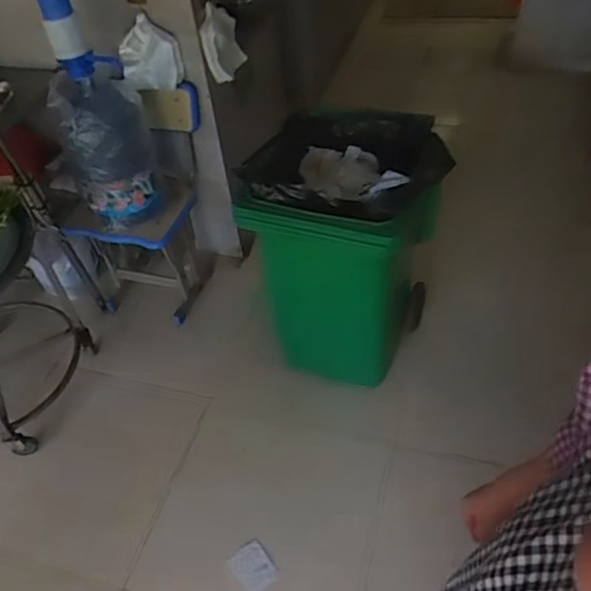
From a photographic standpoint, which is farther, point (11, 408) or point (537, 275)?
point (537, 275)

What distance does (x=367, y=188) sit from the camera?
157.2cm

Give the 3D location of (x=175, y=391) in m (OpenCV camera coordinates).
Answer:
(-0.400, 0.320, 1.916)

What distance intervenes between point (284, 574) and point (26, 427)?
89.9 cm

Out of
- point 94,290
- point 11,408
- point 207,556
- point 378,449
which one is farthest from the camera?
point 94,290

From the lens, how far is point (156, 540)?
152.4cm

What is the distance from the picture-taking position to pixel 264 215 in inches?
56.39

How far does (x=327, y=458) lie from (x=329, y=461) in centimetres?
1.0

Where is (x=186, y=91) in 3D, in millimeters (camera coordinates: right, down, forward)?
(-353, -658, 1855)

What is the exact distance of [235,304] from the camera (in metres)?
2.20

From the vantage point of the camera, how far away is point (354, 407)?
5.998 feet

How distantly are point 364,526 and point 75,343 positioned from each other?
3.752 feet

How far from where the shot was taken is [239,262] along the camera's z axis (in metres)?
2.40

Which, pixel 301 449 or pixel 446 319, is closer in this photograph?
pixel 301 449

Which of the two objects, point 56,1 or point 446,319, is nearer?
point 56,1

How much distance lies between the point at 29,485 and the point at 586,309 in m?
2.04

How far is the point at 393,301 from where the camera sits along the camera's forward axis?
1.93 m

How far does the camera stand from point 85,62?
160.1 centimetres

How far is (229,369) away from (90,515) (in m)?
0.68

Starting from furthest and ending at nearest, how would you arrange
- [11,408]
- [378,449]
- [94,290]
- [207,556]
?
1. [94,290]
2. [11,408]
3. [378,449]
4. [207,556]

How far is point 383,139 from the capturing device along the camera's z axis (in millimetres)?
1755

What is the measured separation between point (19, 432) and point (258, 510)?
772mm

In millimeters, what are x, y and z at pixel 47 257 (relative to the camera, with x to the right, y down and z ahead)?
(-873, -133, 2022)
